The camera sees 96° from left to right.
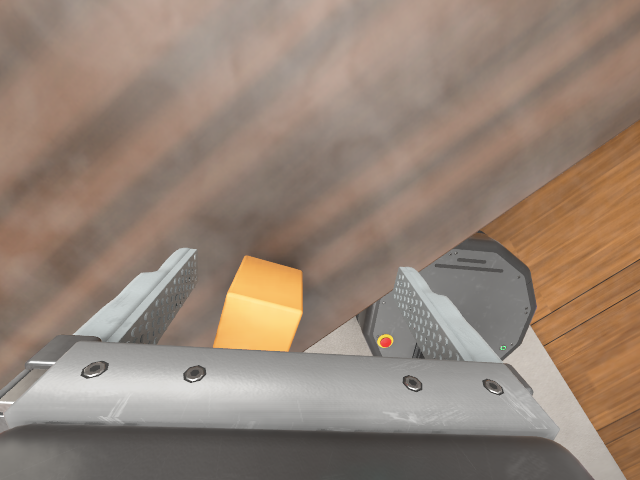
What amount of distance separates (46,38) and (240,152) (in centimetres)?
10.5

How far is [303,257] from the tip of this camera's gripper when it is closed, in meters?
0.031

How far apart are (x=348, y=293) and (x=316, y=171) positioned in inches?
3.45

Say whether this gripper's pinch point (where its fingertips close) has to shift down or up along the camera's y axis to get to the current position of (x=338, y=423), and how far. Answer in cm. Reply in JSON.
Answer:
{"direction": "down", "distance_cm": 1.8}

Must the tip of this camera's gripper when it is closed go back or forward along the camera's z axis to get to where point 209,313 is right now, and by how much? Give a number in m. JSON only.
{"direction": "forward", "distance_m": 0.040}

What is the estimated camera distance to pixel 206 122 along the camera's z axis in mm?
160

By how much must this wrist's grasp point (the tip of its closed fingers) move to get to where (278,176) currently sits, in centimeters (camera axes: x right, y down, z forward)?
(-1.4, -5.7, 1.0)

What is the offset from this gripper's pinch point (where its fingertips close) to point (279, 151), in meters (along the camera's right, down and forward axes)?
(-0.012, -0.071, 0.006)

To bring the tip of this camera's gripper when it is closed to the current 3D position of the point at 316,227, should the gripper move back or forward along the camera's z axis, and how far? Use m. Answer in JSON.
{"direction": "forward", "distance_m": 0.023}

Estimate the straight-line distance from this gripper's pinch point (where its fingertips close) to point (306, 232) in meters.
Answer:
0.034

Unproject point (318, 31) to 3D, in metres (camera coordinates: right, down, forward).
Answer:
(-0.001, -0.108, 0.149)

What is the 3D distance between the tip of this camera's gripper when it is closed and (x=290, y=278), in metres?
0.017

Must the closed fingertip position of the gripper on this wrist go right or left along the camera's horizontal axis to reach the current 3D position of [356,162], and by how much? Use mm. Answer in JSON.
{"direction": "right", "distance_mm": 33}

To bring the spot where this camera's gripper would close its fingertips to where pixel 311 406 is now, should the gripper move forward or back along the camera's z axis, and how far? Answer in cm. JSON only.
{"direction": "back", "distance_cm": 10.2}

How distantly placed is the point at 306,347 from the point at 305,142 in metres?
0.147

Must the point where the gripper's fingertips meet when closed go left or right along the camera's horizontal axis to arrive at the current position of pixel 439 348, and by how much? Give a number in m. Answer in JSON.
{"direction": "right", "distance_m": 0.059}

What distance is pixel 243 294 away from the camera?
0.477 feet

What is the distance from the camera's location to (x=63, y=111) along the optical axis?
15.4 cm

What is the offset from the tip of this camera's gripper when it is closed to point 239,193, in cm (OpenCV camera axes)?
(-3.8, -4.7, 1.2)

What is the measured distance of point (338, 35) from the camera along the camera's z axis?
150mm
